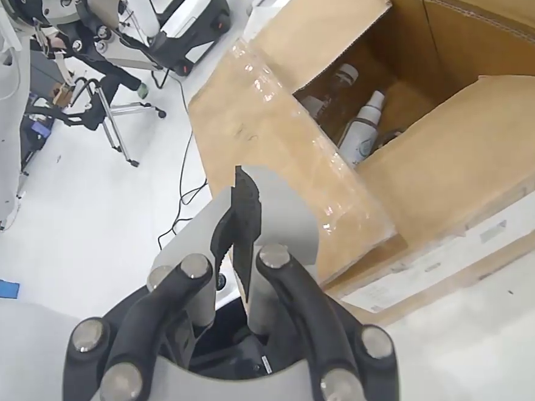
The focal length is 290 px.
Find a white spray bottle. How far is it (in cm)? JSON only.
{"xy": [367, 123], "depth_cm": 34.3}
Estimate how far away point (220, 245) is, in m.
0.101
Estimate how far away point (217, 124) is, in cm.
31.9
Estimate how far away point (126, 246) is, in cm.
194.2
